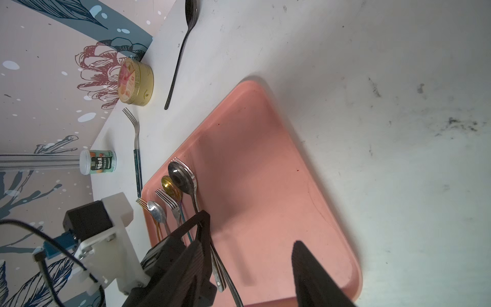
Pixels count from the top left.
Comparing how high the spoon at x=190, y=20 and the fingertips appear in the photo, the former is higher.
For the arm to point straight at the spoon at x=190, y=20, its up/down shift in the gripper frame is 15 centimetres up.
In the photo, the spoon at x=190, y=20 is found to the left of the gripper.
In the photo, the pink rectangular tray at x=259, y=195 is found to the right of the gripper.
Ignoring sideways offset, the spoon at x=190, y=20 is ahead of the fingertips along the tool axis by 33 centimetres.
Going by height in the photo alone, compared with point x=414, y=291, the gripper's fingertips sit higher.
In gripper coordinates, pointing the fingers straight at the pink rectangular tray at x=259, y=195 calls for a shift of 2 centimetres right and 7 centimetres down.
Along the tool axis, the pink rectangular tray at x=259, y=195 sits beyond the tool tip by 13 centimetres.
